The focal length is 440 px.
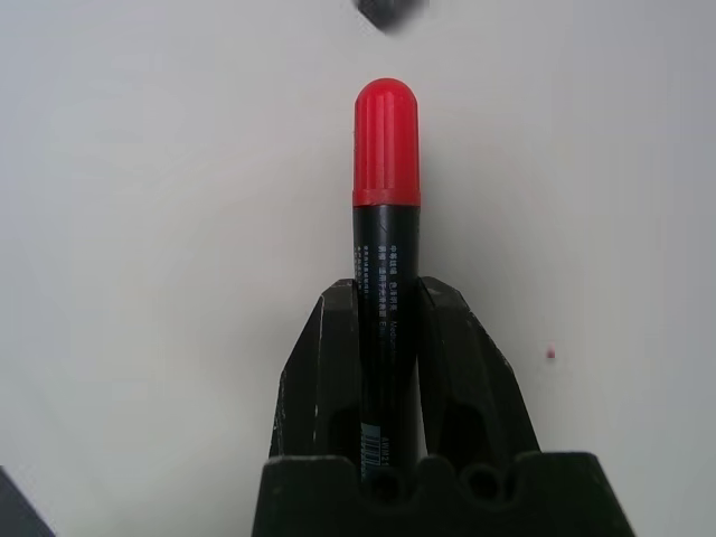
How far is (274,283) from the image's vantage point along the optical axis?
17.4 centimetres

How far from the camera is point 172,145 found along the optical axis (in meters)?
0.162

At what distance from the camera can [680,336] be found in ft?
0.679

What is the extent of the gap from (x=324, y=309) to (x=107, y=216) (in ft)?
0.343

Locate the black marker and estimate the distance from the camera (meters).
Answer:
(386, 147), 0.113 meters

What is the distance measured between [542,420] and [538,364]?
0.027 m

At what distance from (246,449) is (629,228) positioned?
0.191 meters

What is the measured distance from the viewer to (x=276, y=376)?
0.586 feet

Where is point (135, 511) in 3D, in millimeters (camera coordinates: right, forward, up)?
(-86, 176, -97)

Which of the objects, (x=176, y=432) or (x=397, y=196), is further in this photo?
(x=176, y=432)

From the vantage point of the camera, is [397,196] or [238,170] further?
[238,170]

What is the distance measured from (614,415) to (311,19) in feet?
0.716

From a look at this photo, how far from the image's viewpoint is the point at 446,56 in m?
0.174

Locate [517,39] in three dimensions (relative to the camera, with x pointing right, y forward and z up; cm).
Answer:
(6.8, 17.7, 9.3)

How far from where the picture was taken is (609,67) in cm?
18.5

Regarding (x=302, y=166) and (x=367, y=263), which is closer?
(x=367, y=263)

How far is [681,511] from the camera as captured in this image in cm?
22.0

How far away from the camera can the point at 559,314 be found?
195mm
